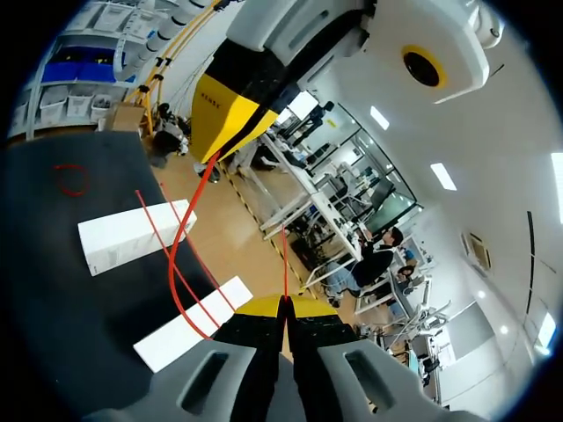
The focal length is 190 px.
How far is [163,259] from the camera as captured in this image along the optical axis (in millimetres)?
375

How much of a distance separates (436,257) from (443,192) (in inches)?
66.11

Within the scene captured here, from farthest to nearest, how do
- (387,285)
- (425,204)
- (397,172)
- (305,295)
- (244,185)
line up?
(397,172) → (425,204) → (387,285) → (244,185) → (305,295)

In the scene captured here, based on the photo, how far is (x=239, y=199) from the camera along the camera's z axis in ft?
7.163

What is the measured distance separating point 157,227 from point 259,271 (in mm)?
1491

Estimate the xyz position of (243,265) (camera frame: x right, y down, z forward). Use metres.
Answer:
(-0.385, 0.453, 1.586)

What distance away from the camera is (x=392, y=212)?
5328 millimetres

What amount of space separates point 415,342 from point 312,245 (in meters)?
3.626

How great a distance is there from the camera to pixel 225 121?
0.227 ft

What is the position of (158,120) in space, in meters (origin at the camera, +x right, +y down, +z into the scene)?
(-1.391, -1.039, 1.470)

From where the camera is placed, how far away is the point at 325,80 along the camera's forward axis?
11.871ft

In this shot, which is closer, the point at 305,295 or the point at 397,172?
the point at 305,295

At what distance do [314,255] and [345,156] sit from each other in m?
4.031

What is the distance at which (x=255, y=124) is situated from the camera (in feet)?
0.306

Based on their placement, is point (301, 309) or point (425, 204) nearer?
point (301, 309)

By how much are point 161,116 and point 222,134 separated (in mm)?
2153

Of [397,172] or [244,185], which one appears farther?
[397,172]

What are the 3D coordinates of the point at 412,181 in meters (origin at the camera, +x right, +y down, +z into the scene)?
(3.860, -1.033, 4.684)

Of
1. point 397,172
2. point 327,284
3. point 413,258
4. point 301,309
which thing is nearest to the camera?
point 301,309

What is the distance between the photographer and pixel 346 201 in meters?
2.911

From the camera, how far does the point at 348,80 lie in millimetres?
3332

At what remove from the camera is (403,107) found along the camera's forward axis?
2.304 metres

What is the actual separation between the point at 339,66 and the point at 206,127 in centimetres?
459.8
